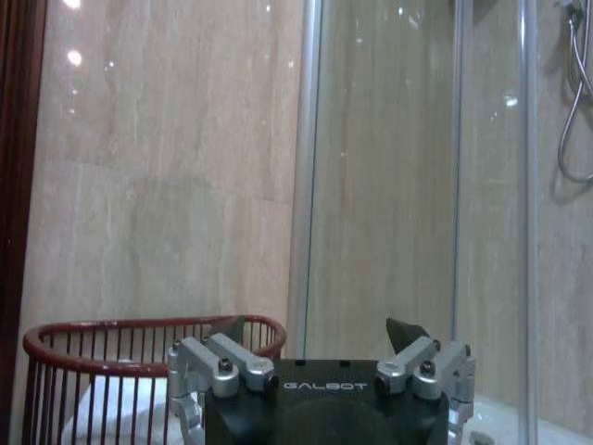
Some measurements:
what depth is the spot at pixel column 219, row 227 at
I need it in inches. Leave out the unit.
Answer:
24.9
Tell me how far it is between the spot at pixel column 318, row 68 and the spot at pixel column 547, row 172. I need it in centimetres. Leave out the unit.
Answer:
89.1
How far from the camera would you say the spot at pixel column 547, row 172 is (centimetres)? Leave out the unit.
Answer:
106.3
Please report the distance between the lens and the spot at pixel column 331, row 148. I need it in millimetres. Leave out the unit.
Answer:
703
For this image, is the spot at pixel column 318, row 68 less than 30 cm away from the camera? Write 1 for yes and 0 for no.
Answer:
0
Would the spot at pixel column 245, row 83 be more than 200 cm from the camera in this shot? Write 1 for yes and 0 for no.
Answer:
0
